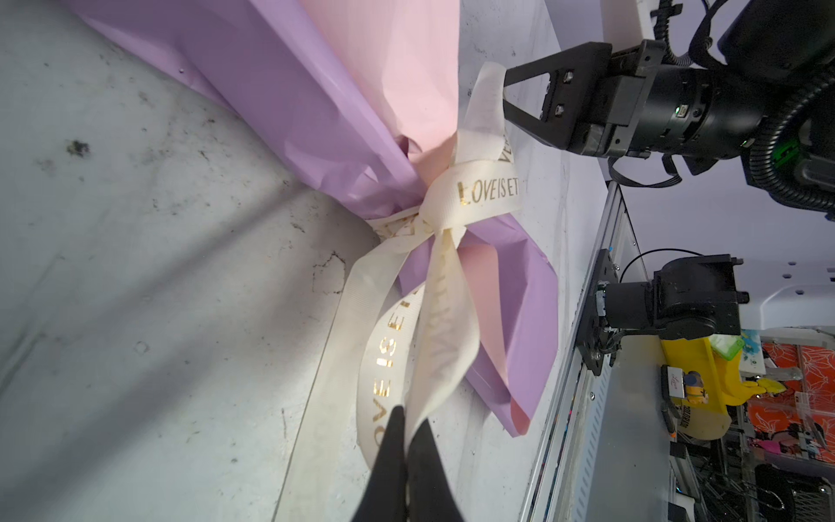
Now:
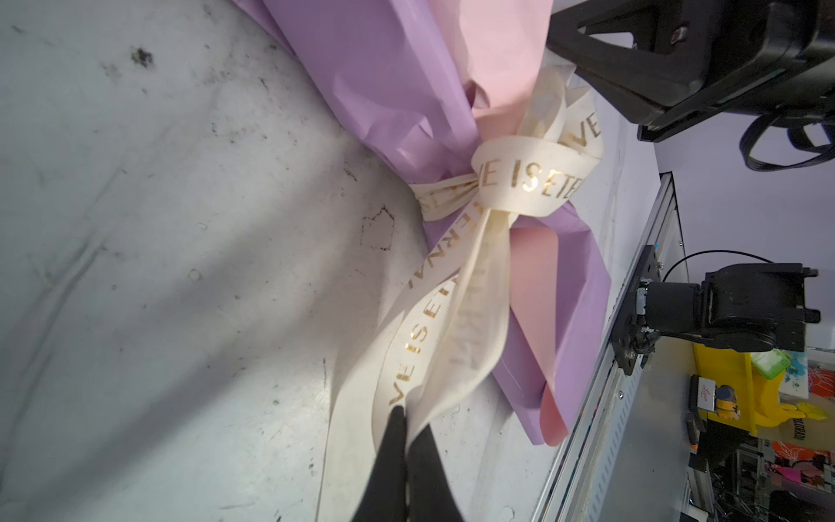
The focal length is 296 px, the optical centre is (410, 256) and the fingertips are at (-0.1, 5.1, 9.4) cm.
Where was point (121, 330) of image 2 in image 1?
[66, 414]
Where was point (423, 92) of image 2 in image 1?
[362, 149]
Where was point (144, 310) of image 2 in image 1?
[89, 389]
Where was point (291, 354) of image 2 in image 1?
[247, 409]
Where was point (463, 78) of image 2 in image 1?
[394, 133]
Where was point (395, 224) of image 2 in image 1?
[347, 267]
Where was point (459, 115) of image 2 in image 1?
[397, 164]
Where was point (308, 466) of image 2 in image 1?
[271, 520]
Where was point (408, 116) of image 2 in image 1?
[354, 167]
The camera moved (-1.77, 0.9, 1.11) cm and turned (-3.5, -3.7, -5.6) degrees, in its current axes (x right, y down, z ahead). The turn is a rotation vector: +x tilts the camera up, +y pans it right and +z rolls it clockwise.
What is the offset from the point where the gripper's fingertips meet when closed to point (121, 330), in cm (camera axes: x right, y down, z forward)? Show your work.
In image 1: (66, 414)
Lens distortion: small, but non-square pixels can throw off triangulation
Depth by eye ≈ 9.8 cm
Right of the camera ≈ -9.6 cm
Down from the camera ≈ 2.3 cm
Offset = (right, down, depth) - fingertips = (-9.6, 2.3, 9.8) - (-0.1, 5.1, 9.4) = (-9.5, -2.8, 0.4) cm
Between the fingers? no
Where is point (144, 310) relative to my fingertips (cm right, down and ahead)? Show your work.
In image 1: (89, 389)
Lens distortion: small, but non-square pixels can throw off triangulation
Depth by eye ≈ 10.1 cm
Right of the camera = (x - centre x) * depth / focal length = (144 - 410) * 10.1 / 296 = -9.1 cm
Down from the camera = (y - centre y) * depth / focal length = (310 - 256) * 10.1 / 296 = 1.8 cm
Offset = (right, down, depth) - fingertips = (-9.1, 1.8, 10.1) - (-0.1, 5.1, 9.4) = (-9.0, -3.3, 0.7) cm
Between the fingers? no
